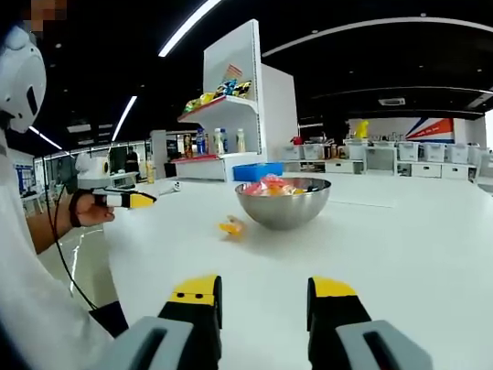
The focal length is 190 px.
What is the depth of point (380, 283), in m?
0.186
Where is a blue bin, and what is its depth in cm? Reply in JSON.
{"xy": [246, 172], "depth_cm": 109.5}
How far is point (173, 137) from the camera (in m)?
6.659
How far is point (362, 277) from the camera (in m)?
0.207
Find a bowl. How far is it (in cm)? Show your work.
Location: (287, 212)
Edge pixels: (245, 209), (327, 199)
Apparent size = √((327 - 245)² + (209 - 199)²) = 83 px
Physical size ≈ 15.4 cm
Depth = focal length × physical size / apparent size = 190 × 15.4 / 83 = 35.3 cm
